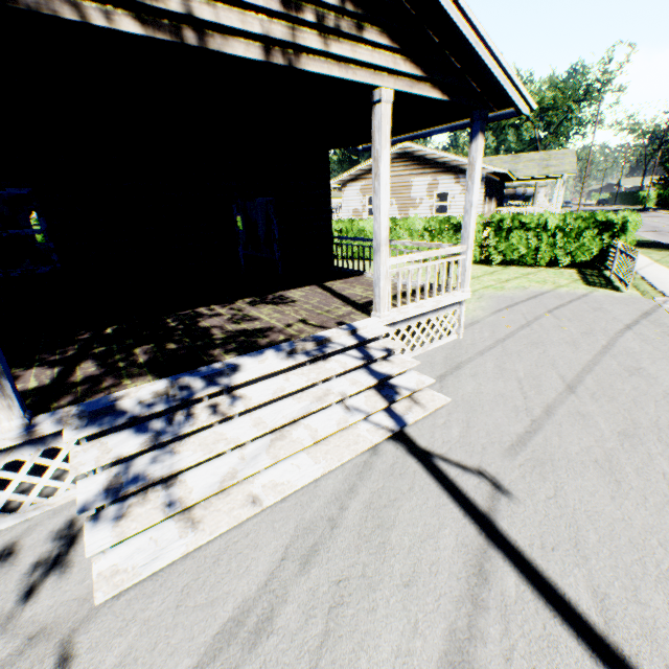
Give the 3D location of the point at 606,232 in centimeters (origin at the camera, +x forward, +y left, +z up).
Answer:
(1325, -1079, 404)

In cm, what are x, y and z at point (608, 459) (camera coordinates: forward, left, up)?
(401, -329, -150)

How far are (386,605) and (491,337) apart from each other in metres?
6.33

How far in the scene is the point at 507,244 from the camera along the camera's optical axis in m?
14.8

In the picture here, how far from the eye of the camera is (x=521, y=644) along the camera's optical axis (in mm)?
2391

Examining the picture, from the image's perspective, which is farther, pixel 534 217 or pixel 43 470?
pixel 534 217

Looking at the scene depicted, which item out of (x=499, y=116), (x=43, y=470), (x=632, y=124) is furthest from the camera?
(x=632, y=124)

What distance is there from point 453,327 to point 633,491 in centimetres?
459

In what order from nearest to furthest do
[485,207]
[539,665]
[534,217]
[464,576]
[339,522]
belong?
[539,665] < [464,576] < [339,522] < [534,217] < [485,207]

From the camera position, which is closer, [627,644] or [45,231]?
[627,644]

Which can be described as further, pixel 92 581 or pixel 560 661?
pixel 92 581

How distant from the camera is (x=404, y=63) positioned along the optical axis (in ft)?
15.9

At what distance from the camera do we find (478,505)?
349 centimetres

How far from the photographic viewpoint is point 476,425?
471 centimetres

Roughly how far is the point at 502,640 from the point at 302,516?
1.89m

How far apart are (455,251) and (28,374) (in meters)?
7.38

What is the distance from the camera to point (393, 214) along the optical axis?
24594 mm

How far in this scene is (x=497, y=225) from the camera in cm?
1591

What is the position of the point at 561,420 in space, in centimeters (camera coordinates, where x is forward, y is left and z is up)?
(473, -322, -122)

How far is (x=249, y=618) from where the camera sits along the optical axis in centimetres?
262

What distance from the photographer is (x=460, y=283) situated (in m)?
7.32

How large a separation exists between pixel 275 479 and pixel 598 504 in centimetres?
338

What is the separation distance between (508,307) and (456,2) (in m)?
7.25
